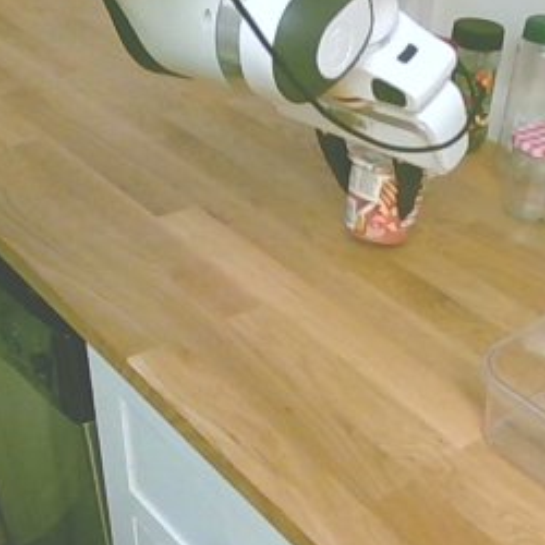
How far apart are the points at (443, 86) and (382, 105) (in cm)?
5.2
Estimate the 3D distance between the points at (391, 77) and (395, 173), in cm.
13.6
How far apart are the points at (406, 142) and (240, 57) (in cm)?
20.2
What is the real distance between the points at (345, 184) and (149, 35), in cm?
29.5
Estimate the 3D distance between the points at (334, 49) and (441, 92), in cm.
14.0
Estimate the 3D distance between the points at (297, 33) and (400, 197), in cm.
28.2
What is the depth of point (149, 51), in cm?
61.9
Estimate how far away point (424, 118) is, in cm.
69.4
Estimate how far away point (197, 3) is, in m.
0.58
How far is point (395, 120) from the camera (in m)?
0.73
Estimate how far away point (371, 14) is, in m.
0.61
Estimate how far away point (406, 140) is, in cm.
74.1
